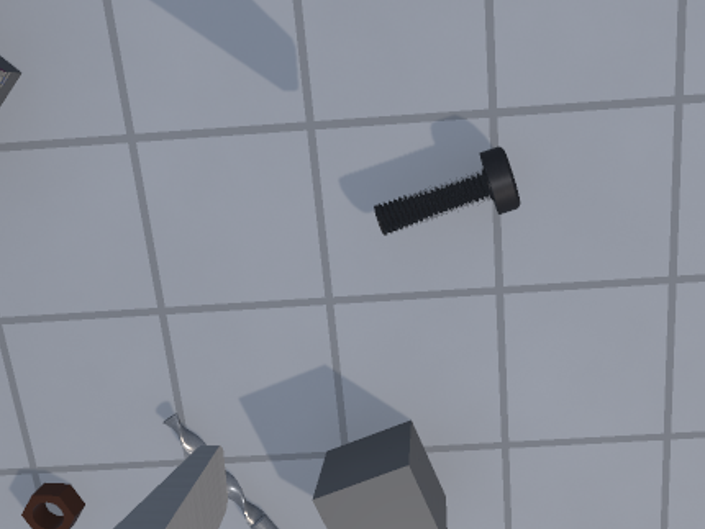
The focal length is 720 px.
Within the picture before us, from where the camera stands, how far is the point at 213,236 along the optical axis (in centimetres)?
23.3

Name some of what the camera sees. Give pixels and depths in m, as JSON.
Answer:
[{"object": "bolt", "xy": [454, 195], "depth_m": 0.210}, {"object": "block", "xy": [382, 501], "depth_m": 0.213}, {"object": "nut", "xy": [45, 516], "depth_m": 0.258}]

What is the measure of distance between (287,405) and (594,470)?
10.8cm

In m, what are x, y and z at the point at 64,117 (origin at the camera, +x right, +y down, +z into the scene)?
(-0.086, -0.044, 0.230)

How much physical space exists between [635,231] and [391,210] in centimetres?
7.7

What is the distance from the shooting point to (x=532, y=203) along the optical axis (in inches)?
8.66

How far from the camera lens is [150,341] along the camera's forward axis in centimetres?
24.3

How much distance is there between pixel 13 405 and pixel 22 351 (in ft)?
0.07

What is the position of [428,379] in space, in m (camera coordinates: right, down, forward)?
(0.025, 0.038, 0.236)

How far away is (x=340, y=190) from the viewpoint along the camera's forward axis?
8.88 inches

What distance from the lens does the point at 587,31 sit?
0.682ft

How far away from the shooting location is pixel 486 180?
20.6 cm

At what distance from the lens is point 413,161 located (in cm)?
22.1

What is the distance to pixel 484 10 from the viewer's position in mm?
210
